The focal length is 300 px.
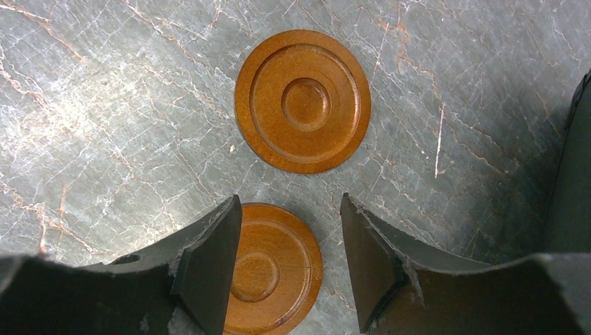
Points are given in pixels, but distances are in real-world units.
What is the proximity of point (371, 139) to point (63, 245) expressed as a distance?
0.241 m

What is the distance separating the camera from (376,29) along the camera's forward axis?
0.255 m

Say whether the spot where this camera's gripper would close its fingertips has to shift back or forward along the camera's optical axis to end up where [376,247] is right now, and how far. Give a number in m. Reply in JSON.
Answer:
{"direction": "back", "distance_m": 0.060}

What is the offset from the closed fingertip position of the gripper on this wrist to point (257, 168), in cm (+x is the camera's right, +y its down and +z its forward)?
(-2.7, -1.7, 8.4)

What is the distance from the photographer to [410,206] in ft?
0.895

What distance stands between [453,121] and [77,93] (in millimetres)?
305

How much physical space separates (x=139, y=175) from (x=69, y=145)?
4.7cm

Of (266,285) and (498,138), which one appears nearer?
(266,285)

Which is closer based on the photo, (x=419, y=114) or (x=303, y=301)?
(x=303, y=301)

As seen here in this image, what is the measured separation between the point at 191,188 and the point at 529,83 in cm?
34.2

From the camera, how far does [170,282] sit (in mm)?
63

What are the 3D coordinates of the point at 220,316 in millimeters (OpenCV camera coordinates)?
(-26, 52, 106)

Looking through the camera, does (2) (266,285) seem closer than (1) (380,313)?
No

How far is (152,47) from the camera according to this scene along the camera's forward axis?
20.9 centimetres

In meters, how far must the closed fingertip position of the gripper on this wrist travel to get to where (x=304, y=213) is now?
0.098

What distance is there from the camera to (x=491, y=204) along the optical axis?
11.78 inches

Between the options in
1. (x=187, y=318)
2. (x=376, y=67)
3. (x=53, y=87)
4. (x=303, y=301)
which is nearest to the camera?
(x=187, y=318)

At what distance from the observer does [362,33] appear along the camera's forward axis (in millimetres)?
252

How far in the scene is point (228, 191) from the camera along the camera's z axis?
0.748 ft

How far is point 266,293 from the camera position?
9.15 inches

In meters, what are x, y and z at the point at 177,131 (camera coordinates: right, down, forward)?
(-0.084, -0.026, 0.216)

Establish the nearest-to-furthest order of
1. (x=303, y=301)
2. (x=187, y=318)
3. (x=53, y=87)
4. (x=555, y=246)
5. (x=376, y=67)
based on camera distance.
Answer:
1. (x=187, y=318)
2. (x=53, y=87)
3. (x=303, y=301)
4. (x=376, y=67)
5. (x=555, y=246)

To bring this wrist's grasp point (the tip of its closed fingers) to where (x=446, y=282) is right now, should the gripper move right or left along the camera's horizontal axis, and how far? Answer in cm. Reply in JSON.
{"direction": "right", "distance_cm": 2.7}

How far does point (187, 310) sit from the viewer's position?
0.240ft

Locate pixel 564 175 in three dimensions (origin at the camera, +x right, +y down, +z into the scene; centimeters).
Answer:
(25.9, 0.7, 28.6)

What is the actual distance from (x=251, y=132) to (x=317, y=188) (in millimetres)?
71

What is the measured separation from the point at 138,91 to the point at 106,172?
2.35 inches
